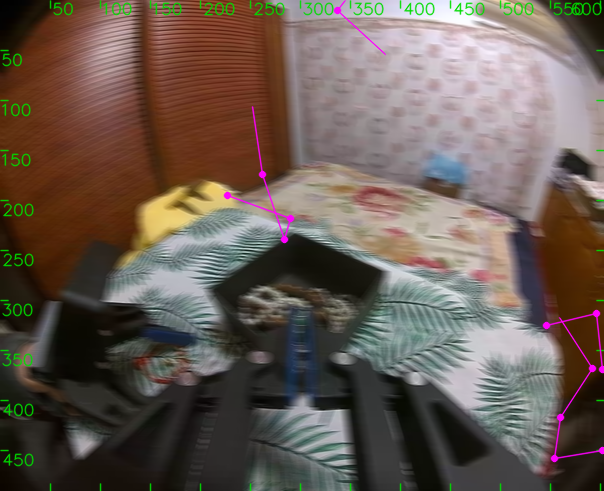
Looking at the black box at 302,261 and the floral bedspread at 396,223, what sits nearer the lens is the black box.
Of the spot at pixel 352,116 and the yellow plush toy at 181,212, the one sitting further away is the spot at pixel 352,116.
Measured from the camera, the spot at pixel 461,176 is 1452 millimetres away.
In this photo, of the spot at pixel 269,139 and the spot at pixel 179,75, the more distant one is the spot at pixel 269,139.
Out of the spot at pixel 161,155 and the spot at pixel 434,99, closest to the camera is the spot at pixel 161,155.
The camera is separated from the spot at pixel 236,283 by 244 millimetres.
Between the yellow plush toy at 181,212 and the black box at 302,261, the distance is 566 millimetres.
